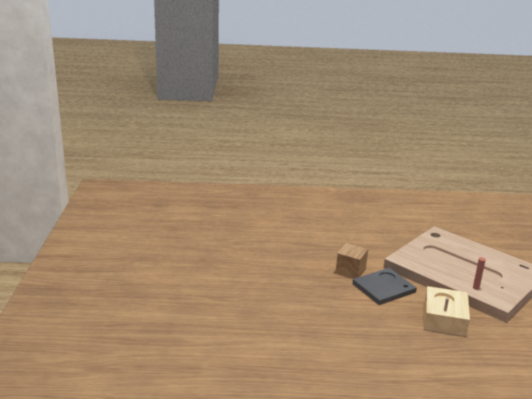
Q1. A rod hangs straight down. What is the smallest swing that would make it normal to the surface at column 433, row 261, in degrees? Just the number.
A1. 1

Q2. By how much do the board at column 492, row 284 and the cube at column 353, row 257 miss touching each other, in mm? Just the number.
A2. 31

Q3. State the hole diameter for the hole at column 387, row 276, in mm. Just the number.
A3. 27

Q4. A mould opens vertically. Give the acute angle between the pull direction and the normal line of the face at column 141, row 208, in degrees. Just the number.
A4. 0

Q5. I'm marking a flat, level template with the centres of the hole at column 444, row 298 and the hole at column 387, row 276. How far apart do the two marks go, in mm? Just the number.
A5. 112

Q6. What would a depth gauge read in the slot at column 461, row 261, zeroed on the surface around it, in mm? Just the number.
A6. 6

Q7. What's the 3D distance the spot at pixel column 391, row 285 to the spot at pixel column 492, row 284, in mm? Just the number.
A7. 161

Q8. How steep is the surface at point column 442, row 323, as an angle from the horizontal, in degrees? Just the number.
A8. 90

